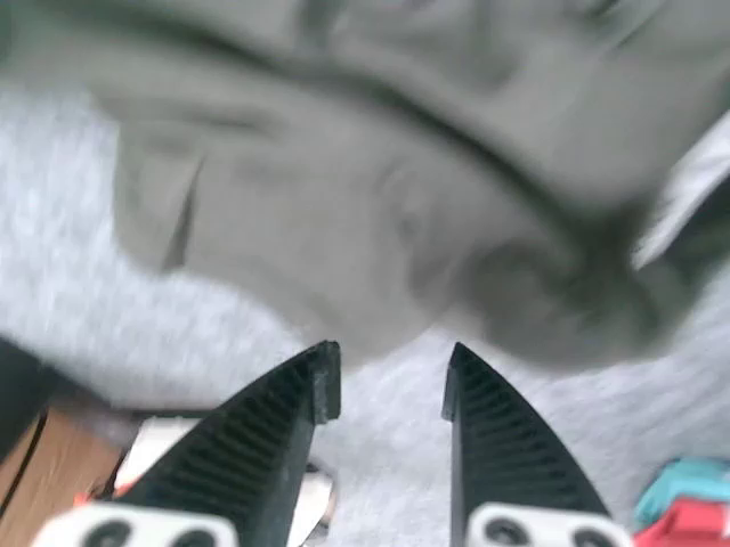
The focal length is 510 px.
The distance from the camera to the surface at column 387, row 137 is 0.143 m.
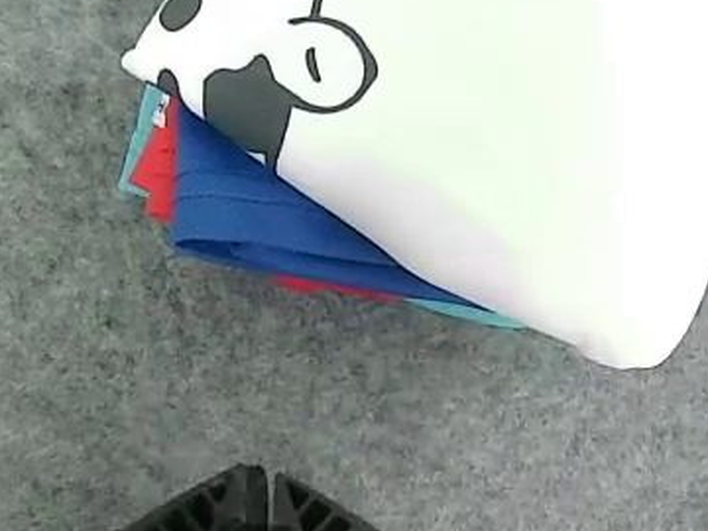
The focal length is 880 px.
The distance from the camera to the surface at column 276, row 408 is 0.272 m.
